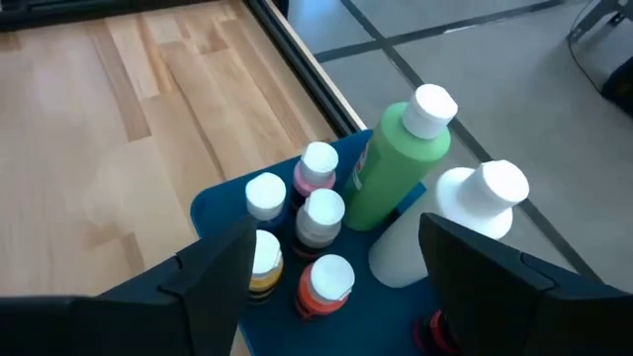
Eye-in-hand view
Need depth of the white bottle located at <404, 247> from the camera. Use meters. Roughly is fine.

0.24 m

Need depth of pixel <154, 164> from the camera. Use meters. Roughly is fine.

0.32 m

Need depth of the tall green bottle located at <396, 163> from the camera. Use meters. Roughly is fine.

0.21 m

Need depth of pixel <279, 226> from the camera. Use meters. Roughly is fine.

0.23 m

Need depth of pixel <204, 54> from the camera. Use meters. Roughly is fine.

0.41 m

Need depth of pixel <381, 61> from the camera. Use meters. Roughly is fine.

1.76 m

